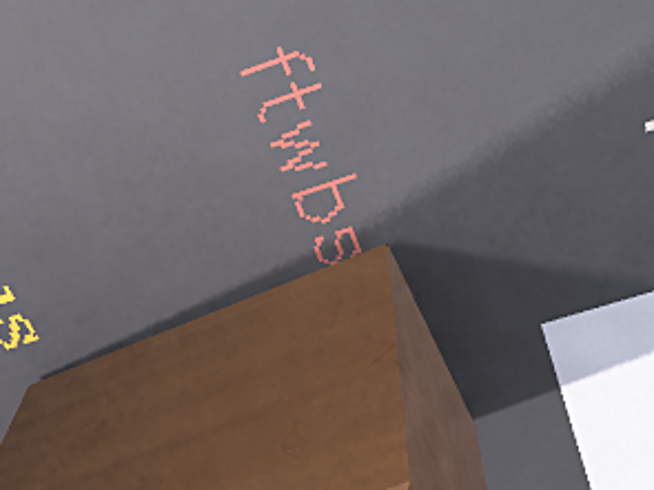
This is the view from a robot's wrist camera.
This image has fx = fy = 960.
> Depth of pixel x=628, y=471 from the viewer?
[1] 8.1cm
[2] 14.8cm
2
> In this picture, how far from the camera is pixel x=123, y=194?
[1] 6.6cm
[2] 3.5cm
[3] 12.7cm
3
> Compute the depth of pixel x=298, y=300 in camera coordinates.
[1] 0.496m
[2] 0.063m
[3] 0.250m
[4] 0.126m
4
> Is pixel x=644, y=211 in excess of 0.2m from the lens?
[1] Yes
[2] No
2
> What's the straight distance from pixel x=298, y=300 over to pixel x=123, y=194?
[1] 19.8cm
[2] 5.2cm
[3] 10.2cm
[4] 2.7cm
4
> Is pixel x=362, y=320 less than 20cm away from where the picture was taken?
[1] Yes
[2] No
1
